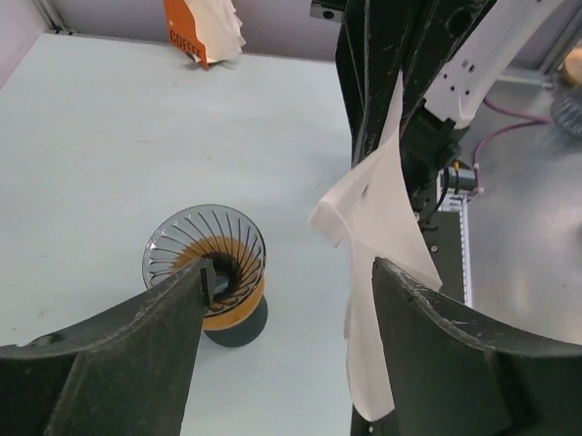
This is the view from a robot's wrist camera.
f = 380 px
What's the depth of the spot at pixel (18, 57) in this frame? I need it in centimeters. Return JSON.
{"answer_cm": 77}

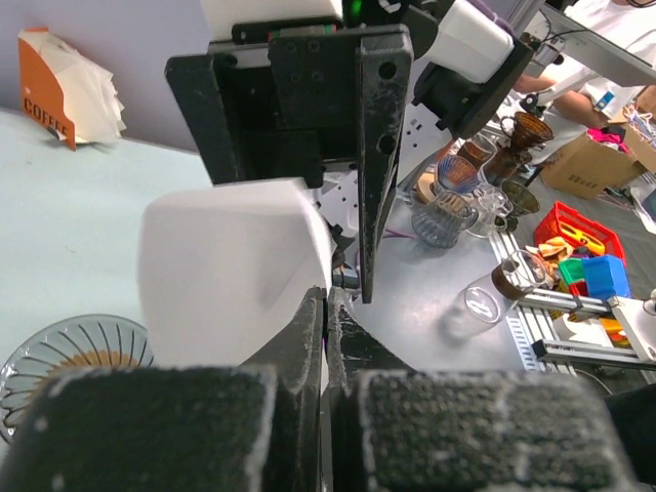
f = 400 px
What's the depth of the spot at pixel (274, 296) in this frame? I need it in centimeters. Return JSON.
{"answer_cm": 16}

